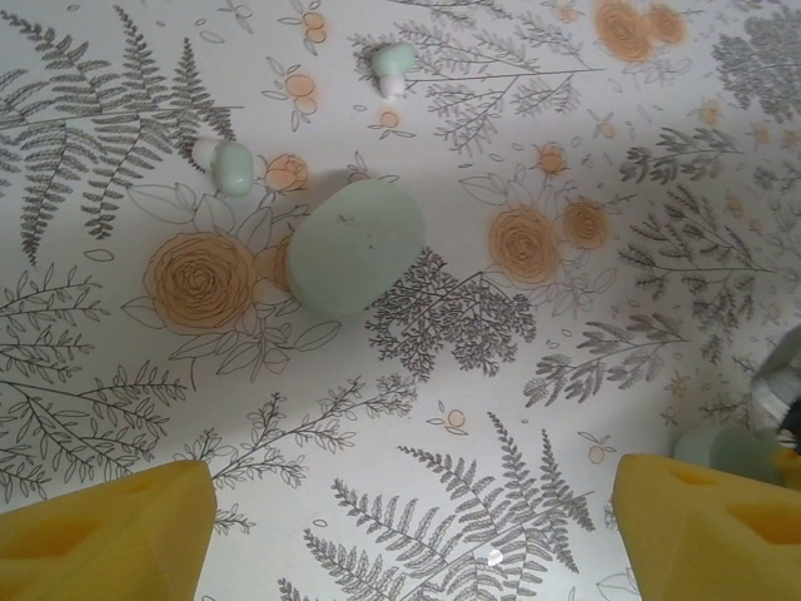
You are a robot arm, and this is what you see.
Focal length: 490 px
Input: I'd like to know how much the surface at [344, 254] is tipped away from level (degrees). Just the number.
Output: 8
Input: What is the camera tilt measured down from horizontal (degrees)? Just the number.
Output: 67
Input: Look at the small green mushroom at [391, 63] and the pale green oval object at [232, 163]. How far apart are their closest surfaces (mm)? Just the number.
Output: 73
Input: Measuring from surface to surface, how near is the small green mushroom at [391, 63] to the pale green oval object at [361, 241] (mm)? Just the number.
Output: 60
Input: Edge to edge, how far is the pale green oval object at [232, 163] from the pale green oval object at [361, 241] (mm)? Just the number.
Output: 30
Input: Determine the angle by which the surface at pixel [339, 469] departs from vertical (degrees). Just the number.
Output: 90
